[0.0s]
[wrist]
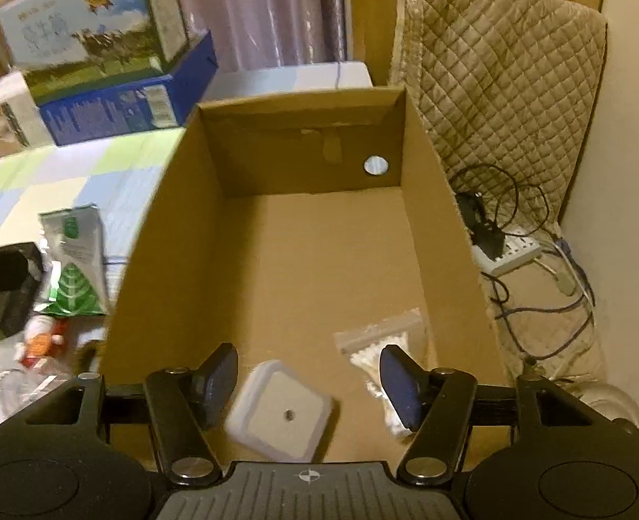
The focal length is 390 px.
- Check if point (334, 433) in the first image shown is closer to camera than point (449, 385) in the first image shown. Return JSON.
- {"answer": false}
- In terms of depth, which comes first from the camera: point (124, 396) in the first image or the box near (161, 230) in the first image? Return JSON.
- {"answer": "point (124, 396) in the first image"}
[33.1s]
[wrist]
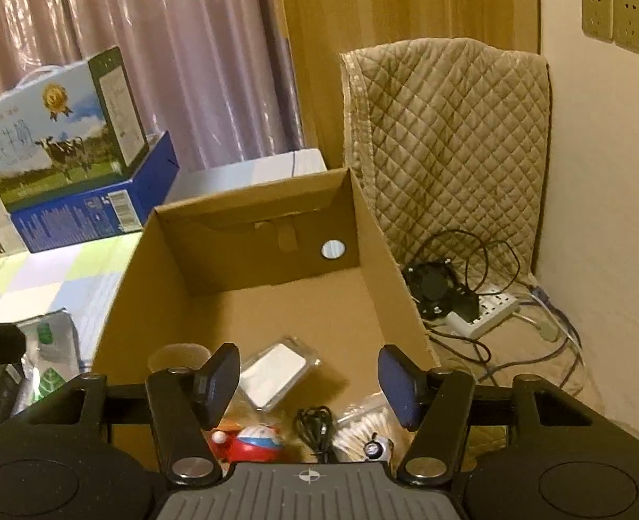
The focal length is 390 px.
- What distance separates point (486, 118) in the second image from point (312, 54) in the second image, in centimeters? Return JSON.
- {"answer_cm": 34.0}
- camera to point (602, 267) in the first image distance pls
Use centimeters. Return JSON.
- {"answer_cm": 65.2}
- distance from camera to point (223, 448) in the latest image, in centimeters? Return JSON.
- {"answer_cm": 27.4}
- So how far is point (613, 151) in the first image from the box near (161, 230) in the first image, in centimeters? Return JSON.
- {"answer_cm": 76.9}
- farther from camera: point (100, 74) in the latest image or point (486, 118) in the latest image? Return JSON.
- {"answer": "point (486, 118) in the latest image"}
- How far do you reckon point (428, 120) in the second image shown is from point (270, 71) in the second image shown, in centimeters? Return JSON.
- {"answer_cm": 91.4}
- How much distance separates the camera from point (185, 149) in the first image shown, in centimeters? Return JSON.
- {"answer_cm": 33.8}
